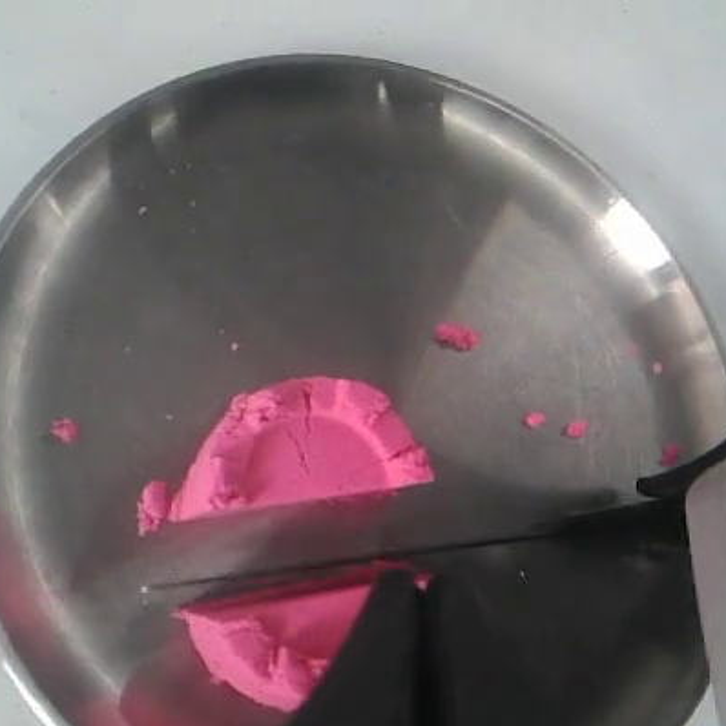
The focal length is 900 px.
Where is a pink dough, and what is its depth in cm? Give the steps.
Location: (307, 438)
Edge pixels: (284, 382), (301, 501)
Size in the image = √((301 - 284)² + (501 - 382)²) = 120 px
Real size ≈ 3.4 cm
Distance from the camera = focal length × real size / size in the image = 900 × 3.4 / 120 = 25.5 cm
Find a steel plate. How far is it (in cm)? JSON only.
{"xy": [301, 210], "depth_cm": 30.7}
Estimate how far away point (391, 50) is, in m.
0.343
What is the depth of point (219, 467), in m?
0.238
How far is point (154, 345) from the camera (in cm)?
27.4
